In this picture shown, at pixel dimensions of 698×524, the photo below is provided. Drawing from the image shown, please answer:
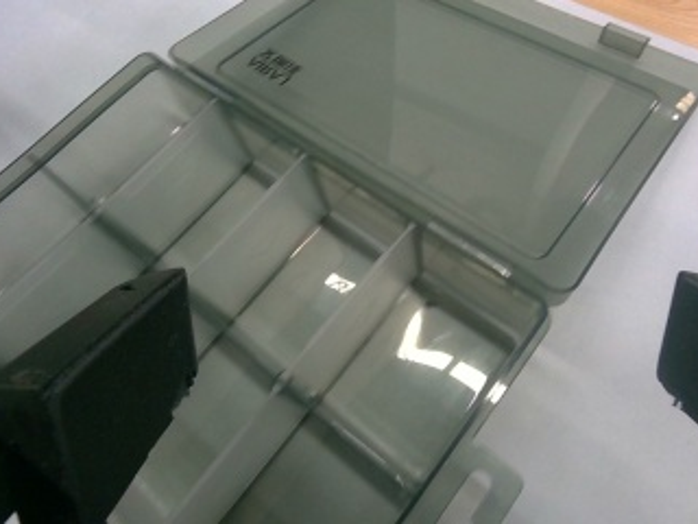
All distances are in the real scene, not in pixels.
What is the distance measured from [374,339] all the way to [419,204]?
0.062 metres

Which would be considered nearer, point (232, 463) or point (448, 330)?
point (232, 463)

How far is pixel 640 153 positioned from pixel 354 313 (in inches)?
5.58

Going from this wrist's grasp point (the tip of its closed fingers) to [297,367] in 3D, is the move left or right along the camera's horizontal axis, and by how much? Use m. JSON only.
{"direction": "left", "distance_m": 0.031}

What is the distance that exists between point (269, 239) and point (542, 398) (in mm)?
114

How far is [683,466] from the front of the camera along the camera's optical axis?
14.6cm

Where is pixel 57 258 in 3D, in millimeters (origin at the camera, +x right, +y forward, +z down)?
(-102, 173, -1)

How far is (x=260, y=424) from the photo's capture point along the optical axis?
140 mm

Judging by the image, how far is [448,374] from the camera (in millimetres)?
169

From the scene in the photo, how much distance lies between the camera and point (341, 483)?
16.2cm

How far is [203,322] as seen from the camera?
0.177 m

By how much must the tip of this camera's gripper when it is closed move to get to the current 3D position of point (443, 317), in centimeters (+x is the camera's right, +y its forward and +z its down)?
(2.0, 6.6, 1.5)

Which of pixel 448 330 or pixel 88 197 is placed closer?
pixel 448 330

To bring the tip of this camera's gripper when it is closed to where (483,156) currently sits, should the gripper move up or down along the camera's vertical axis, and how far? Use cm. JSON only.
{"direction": "up", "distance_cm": 5.3}

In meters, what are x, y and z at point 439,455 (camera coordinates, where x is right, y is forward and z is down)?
(0.030, 0.156, 0.065)

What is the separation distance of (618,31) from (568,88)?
35 millimetres

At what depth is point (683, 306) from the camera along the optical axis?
0.081 metres

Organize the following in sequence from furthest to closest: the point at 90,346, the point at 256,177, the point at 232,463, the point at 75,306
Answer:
the point at 256,177
the point at 75,306
the point at 232,463
the point at 90,346

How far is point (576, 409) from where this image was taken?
158mm

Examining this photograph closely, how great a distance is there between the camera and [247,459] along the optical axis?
0.148 metres

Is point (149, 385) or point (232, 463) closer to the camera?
point (149, 385)

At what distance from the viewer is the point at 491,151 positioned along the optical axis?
0.205 m

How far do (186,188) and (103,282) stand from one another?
0.050 metres

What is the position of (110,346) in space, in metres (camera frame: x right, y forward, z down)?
(-0.032, 0.066, 0.011)

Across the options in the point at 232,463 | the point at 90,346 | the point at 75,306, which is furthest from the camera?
the point at 75,306

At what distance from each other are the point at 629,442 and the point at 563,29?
190mm

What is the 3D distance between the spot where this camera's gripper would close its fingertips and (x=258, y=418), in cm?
6.1
